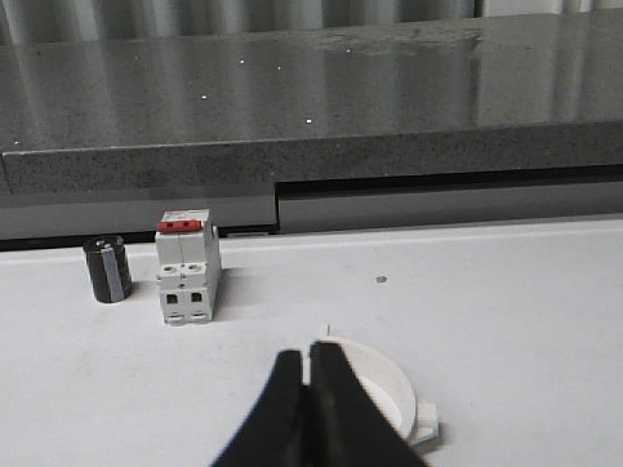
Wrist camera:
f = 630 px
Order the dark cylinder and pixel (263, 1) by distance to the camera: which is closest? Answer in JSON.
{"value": "dark cylinder"}
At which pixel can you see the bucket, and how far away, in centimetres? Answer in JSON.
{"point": null, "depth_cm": null}
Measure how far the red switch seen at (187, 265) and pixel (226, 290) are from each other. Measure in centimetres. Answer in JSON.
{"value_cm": 5.5}
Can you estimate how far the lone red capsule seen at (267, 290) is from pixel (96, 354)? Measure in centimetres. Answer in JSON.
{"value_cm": null}
